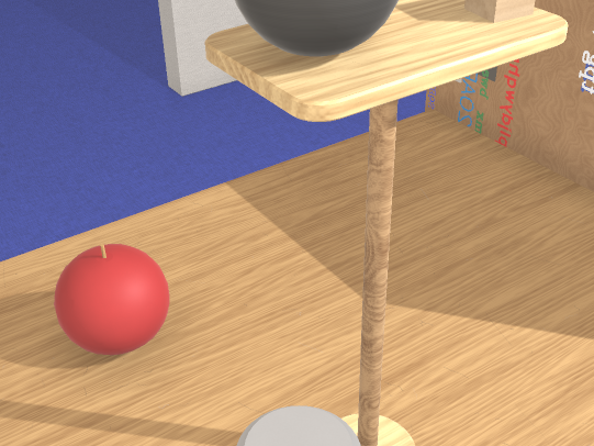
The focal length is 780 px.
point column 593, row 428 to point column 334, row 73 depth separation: 206 millimeters.
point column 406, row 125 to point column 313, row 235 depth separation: 168 millimeters.
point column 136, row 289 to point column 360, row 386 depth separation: 80 millimeters.
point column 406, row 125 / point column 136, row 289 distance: 424 millimeters.
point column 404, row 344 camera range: 567 millimeters.
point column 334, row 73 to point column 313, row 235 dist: 394 millimeters.
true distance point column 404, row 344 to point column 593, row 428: 136 millimeters.
